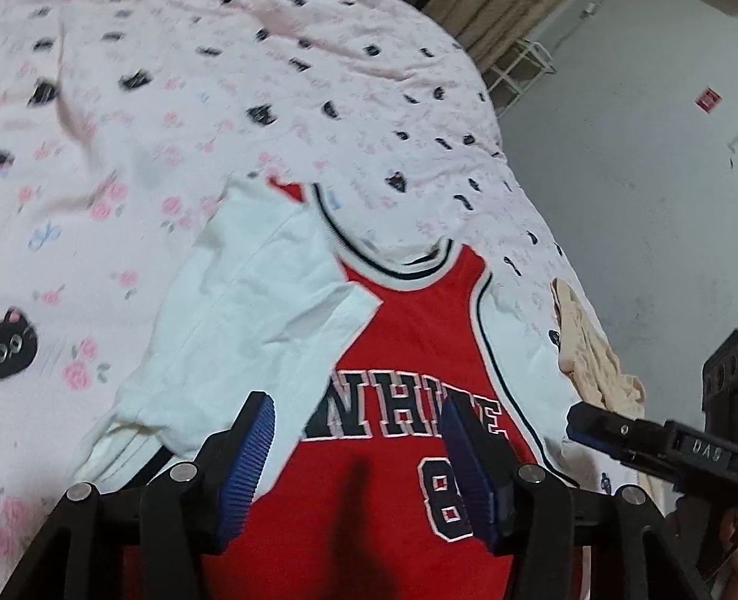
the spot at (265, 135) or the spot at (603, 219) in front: the spot at (265, 135)
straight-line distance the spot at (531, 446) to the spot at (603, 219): 1423 millimetres
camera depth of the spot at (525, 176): 1687 millimetres
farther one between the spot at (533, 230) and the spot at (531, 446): the spot at (533, 230)
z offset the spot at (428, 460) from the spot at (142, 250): 26 millimetres
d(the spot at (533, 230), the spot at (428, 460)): 536 millimetres
